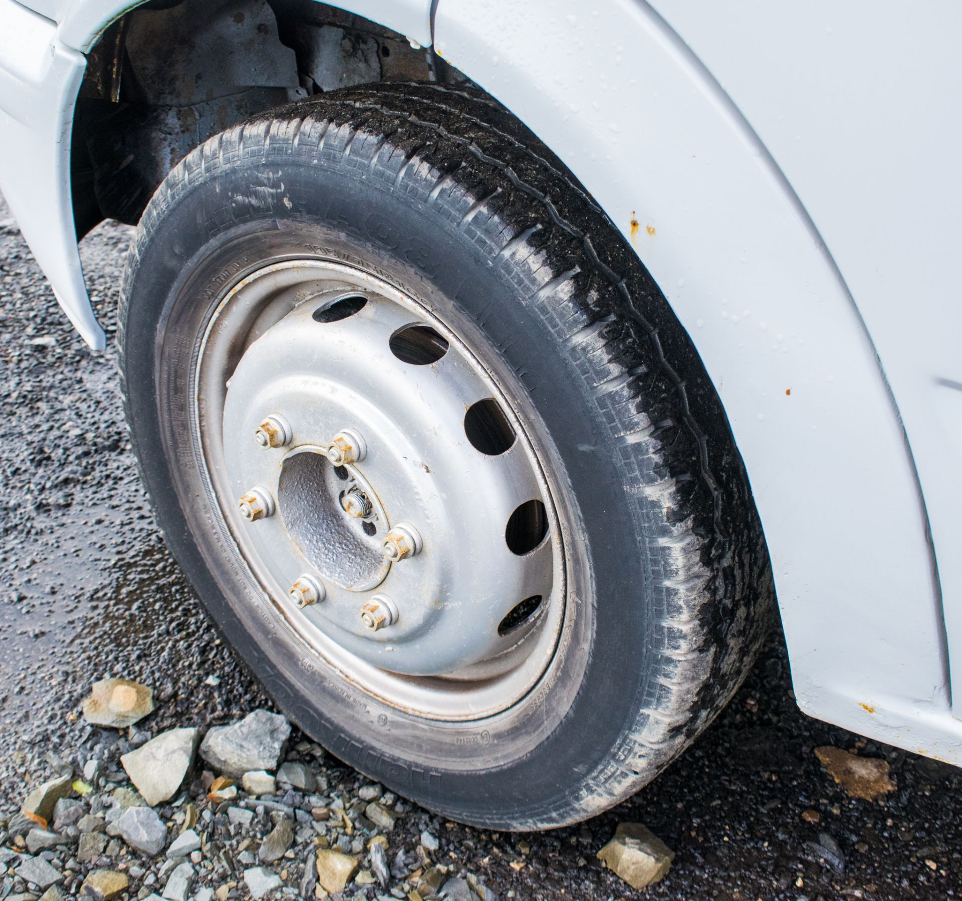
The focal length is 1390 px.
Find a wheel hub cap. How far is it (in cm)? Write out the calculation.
Position in the image: (401, 486)
Edges: (263, 270), (528, 682)
Apparent size = sqrt((528 - 263)**2 + (682 - 270)**2) = 490 px
Actual size ~ 40.6 cm
Distance = focal length * actual size / apparent size = 1390 * 40.6 / 490 = 115.2 cm
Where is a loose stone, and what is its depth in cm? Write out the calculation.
Position in the image: (247, 744)
Edges: (203, 757), (289, 730)
Apparent size = sqrt((289 - 203)**2 + (757 - 730)**2) = 90 px
Actual size ~ 8.7 cm
Distance = focal length * actual size / apparent size = 1390 * 8.7 / 90 = 134.4 cm
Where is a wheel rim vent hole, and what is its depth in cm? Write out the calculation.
Position in the image: (418, 345)
Edges: (388, 342), (446, 348)
Apparent size = sqrt((446 - 388)**2 + (348 - 342)**2) = 58 px
Actual size ~ 4.9 cm
Distance = focal length * actual size / apparent size = 1390 * 4.9 / 58 = 117.4 cm
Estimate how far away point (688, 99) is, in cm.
86.5
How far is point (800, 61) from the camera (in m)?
0.829
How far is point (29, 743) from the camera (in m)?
1.361
